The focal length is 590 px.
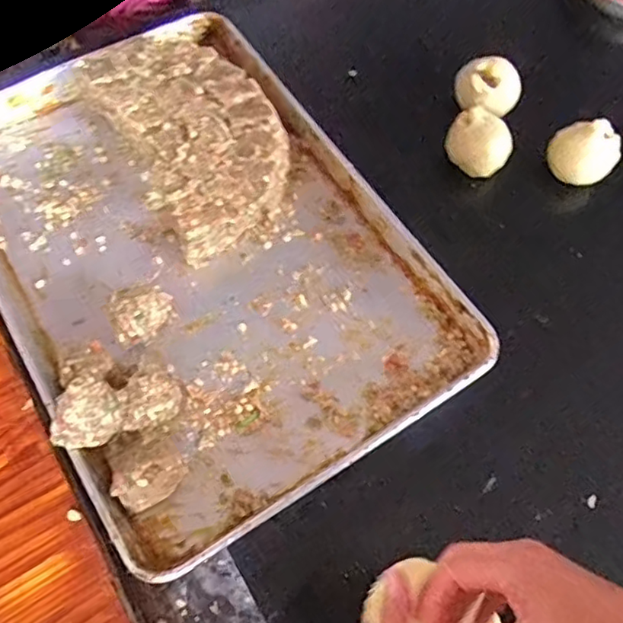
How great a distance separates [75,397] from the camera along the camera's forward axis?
20.50 inches

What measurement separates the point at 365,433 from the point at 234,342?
0.170m

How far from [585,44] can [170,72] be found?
63.6 centimetres

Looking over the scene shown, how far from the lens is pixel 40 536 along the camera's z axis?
512mm

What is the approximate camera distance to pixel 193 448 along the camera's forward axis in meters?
0.581

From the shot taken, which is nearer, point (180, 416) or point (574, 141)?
point (180, 416)

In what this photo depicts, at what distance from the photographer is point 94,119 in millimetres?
766

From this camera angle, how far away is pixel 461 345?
0.628 metres

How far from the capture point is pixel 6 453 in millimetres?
540

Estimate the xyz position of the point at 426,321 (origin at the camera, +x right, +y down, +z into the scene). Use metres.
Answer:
(0.125, 0.010, 0.643)

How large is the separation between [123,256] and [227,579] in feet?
1.205

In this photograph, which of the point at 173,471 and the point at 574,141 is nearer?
the point at 173,471

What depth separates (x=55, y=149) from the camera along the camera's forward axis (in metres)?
0.739

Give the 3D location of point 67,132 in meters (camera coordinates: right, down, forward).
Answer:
(-0.313, -0.229, 0.759)

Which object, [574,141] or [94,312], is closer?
[94,312]

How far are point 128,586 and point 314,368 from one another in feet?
0.873

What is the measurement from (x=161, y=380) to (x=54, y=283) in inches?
7.85

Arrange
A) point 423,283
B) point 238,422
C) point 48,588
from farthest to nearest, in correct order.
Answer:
point 423,283 → point 238,422 → point 48,588

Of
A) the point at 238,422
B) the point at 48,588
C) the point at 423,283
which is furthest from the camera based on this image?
the point at 423,283

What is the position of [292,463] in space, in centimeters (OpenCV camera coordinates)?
(-1.8, 14.8, 57.7)

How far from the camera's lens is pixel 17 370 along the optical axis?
0.575m

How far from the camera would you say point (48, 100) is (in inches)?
30.08

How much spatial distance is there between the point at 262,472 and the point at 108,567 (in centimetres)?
15.5
